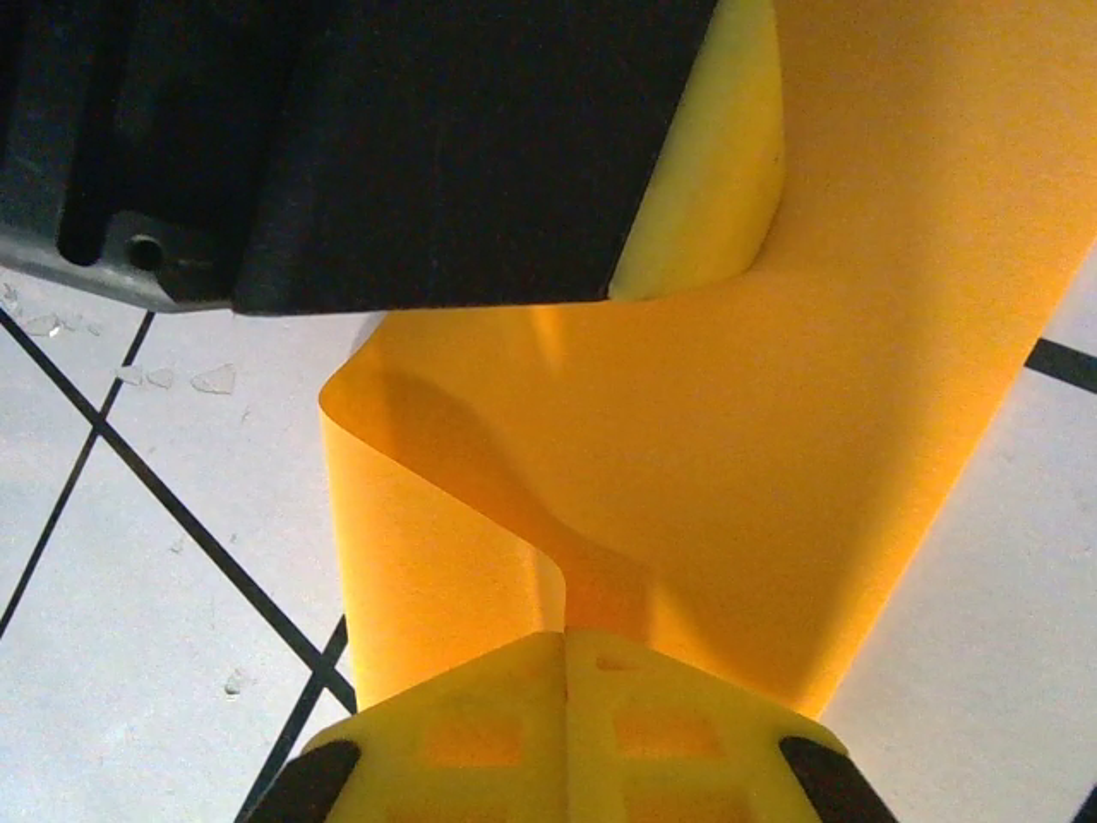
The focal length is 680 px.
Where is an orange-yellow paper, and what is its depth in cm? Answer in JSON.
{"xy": [729, 458], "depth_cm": 9.6}
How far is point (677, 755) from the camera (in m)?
0.072
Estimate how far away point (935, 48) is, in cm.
9.2
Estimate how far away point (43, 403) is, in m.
0.189
